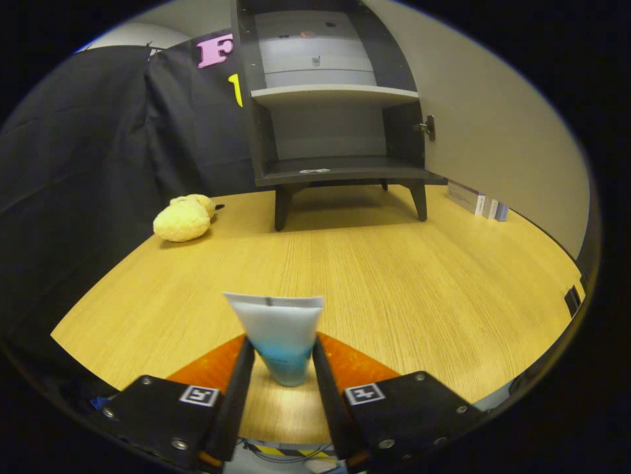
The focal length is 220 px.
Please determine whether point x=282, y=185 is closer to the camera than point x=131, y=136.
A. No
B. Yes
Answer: B
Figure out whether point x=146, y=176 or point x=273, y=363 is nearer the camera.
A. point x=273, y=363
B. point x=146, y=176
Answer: A
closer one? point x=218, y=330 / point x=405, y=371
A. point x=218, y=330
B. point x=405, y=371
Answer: B
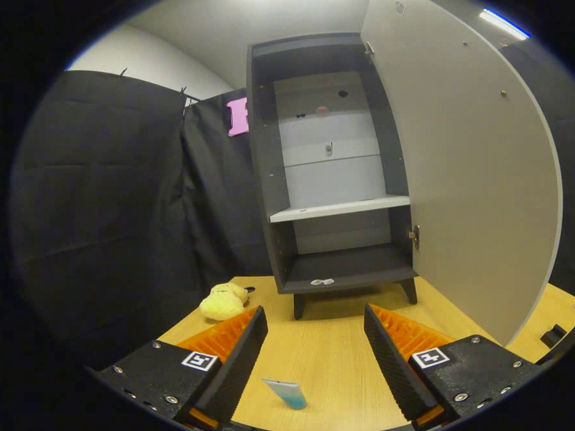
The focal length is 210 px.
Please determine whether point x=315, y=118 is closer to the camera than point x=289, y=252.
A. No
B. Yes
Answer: A
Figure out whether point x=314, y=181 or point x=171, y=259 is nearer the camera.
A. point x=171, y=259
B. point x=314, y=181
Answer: B
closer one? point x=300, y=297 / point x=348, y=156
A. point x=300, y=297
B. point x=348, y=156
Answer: A
